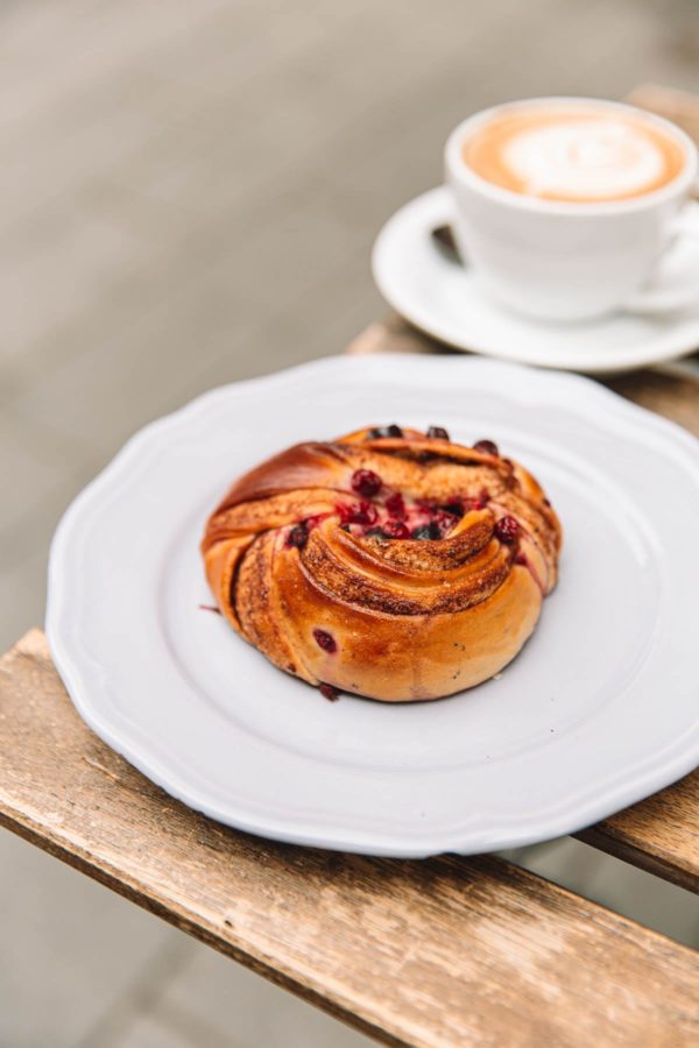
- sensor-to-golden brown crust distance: 51.9cm
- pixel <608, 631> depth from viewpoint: 53.8cm
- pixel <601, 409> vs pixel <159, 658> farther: pixel <601, 409>
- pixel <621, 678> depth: 52.0cm
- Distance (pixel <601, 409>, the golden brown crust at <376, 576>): 14.5cm
